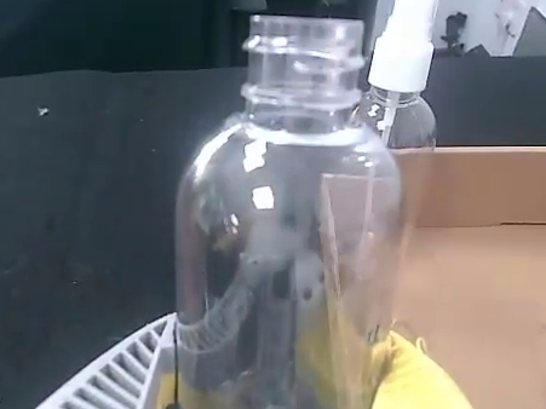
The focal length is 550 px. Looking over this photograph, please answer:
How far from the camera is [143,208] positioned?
0.328 m

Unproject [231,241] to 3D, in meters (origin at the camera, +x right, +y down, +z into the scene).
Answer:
(-0.007, 0.006, 0.093)

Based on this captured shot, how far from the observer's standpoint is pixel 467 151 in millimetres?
286

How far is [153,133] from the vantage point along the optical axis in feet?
1.257

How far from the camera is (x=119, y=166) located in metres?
0.357

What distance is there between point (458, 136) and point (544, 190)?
0.094m

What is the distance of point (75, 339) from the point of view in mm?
261

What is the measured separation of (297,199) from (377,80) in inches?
5.75

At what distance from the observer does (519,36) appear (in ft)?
4.555

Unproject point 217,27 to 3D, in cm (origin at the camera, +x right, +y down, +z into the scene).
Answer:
(-7.1, -22.5, 70.6)

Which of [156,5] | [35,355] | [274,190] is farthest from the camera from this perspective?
[156,5]

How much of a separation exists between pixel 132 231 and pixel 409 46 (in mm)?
183

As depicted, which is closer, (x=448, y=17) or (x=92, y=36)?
(x=92, y=36)

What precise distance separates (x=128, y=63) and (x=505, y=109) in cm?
47.3

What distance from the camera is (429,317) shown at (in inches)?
10.84

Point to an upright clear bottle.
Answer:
[282, 247]

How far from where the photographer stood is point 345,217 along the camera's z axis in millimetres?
92

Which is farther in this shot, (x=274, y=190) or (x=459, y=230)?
(x=459, y=230)
